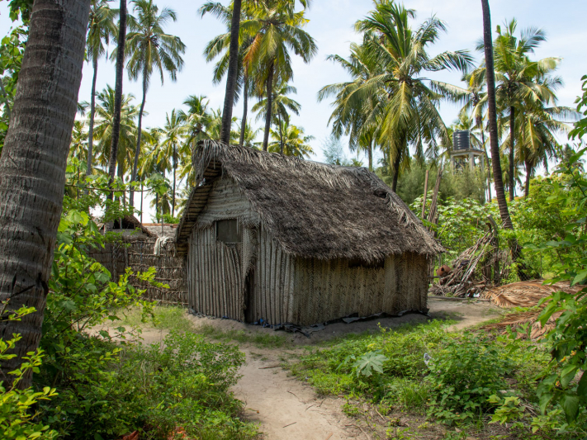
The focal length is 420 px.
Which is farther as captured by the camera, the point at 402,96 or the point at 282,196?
the point at 402,96

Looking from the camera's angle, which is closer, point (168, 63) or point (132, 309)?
point (132, 309)

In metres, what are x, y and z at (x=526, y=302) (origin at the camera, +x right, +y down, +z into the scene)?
(4.49, 1.59, 8.06)

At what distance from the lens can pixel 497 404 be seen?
12.7 ft

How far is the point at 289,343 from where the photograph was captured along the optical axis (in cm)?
738

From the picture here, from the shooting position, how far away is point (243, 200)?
863cm

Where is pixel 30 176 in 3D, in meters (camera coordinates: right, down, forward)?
(-1.44, -0.24, 2.27)

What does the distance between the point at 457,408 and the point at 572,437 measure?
3.50 ft

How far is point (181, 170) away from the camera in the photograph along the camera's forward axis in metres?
37.4

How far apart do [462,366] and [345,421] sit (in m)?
1.31

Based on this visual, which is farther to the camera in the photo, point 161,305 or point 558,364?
point 161,305

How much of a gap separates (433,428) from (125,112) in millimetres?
35238

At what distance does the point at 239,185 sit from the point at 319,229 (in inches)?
71.9

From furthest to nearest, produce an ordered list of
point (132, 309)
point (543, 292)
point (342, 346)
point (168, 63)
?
point (168, 63) > point (132, 309) > point (543, 292) > point (342, 346)

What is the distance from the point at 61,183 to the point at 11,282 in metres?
0.61

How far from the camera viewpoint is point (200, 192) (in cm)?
937

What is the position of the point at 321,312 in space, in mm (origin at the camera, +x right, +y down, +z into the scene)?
(562, 1854, 8369)

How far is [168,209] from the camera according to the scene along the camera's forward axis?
146ft

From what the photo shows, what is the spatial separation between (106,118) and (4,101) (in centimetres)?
3170

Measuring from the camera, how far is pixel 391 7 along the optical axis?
15887 mm

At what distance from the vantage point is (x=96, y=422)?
2886mm

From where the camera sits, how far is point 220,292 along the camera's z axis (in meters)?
9.37

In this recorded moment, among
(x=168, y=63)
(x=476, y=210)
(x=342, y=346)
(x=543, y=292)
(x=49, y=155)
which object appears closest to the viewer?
(x=49, y=155)
